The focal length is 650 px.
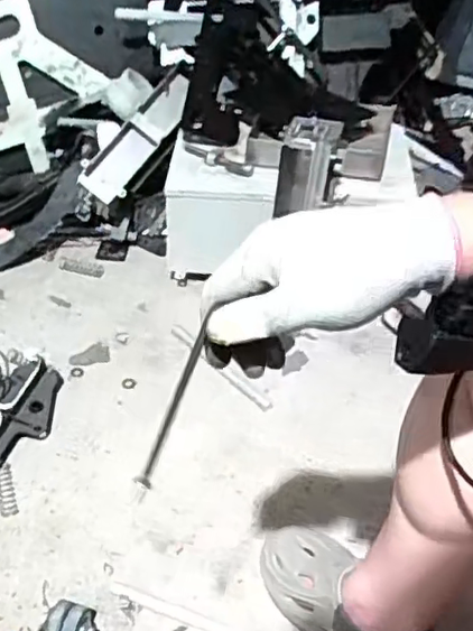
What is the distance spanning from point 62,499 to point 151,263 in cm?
56.7

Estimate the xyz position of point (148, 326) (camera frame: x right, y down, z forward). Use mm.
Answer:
(-168, 25, 1229)

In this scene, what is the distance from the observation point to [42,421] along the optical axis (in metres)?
1.027

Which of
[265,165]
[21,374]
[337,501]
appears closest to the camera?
[337,501]

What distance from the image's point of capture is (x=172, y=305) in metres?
1.283

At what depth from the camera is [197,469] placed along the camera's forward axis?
1002 millimetres

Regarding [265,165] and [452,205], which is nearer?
[452,205]

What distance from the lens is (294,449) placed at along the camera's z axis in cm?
104.3

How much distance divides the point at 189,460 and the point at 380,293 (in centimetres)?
67.9

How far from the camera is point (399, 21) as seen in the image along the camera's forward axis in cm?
155.7

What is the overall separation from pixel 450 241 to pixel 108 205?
0.986 m

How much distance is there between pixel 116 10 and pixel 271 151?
450 mm

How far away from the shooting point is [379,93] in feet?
5.328

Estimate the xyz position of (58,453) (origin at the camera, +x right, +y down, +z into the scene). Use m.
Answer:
(-0.287, 0.223, 1.009)

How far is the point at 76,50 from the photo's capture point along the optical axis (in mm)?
1391

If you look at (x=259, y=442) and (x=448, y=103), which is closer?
(x=259, y=442)

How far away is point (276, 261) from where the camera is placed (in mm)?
397

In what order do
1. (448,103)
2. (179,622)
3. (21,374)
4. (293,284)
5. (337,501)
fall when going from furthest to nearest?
(448,103), (21,374), (337,501), (179,622), (293,284)

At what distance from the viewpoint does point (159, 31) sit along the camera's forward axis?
1391 millimetres

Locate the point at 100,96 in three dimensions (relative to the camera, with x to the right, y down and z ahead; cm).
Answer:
(-28.6, -43.9, 139.5)

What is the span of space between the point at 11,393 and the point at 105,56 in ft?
2.450

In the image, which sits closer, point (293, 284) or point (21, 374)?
point (293, 284)

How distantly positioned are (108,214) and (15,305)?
0.261 metres
